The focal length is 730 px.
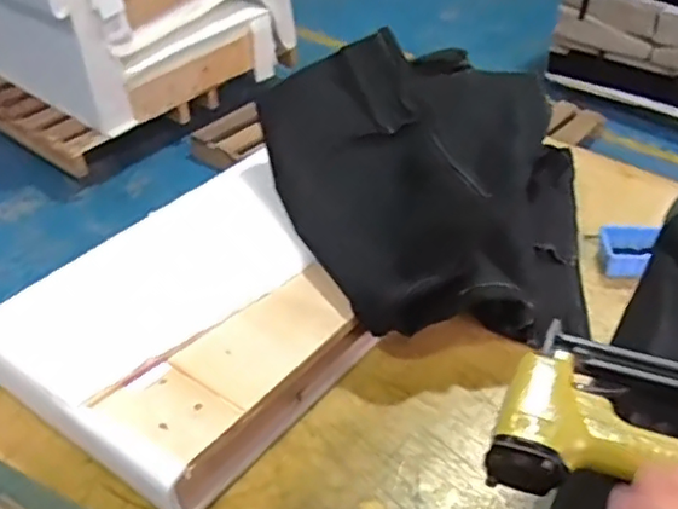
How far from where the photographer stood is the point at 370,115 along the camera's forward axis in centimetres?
126.0

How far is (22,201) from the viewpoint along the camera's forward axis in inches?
99.34

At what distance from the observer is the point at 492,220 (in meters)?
1.105

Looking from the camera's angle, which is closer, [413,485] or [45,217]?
[413,485]

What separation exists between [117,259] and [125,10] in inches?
60.28

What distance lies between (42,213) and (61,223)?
0.099m

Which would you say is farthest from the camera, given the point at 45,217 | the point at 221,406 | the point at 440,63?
the point at 45,217

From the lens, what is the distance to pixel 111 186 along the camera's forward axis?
2.641 meters

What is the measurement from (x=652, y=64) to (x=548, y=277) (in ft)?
5.986

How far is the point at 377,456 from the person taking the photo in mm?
992

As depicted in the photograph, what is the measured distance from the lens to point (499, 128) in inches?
47.80

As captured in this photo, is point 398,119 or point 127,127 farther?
point 127,127

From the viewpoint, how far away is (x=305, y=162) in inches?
46.82

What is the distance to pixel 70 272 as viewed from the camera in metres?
1.205

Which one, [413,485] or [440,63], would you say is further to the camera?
[440,63]

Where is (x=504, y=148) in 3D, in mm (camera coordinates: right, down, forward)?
(275, -176, 1204)

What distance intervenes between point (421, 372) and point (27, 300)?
623mm

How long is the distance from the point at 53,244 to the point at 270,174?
134.3cm

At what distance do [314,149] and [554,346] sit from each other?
0.721 m

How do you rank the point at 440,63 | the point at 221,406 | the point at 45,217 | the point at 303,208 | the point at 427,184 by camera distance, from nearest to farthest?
the point at 221,406, the point at 427,184, the point at 303,208, the point at 440,63, the point at 45,217

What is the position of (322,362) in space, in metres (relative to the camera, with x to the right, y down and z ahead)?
(-0.024, 0.155, 1.047)

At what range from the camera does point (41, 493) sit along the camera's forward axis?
84.0cm

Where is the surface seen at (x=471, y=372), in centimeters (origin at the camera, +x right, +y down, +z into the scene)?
(20.5, 18.2, 111.0)
